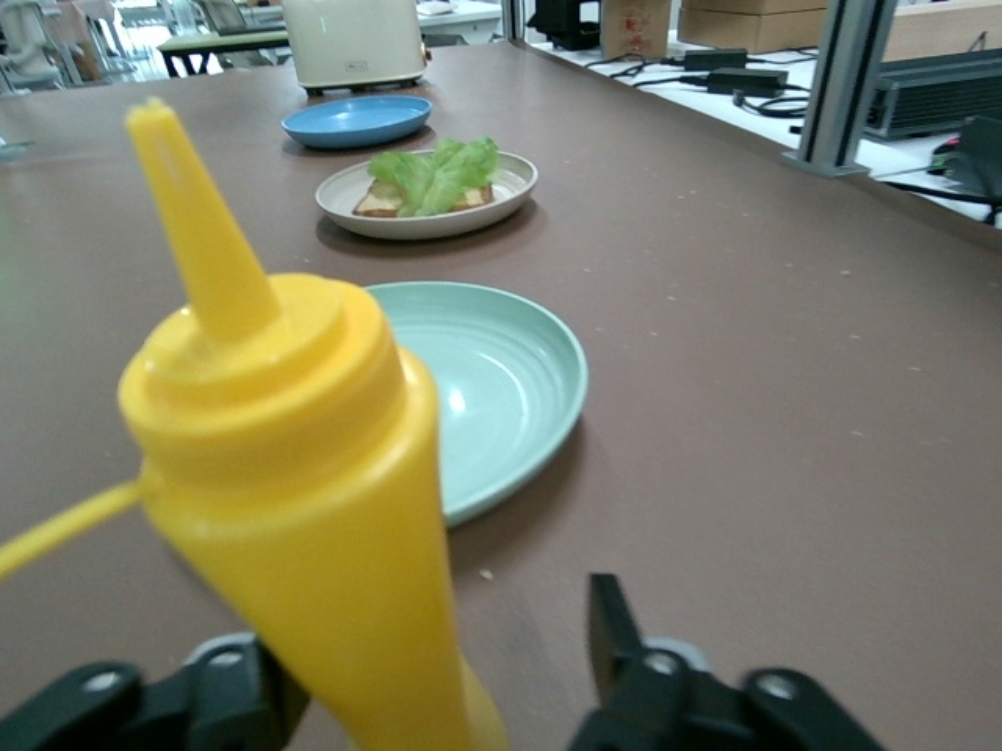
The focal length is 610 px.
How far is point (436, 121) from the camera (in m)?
0.843
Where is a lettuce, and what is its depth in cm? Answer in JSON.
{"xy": [432, 180], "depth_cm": 51.3}
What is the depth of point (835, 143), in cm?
55.6
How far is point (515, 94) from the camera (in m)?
0.965
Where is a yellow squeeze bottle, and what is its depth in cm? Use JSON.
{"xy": [279, 413], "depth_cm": 6.5}
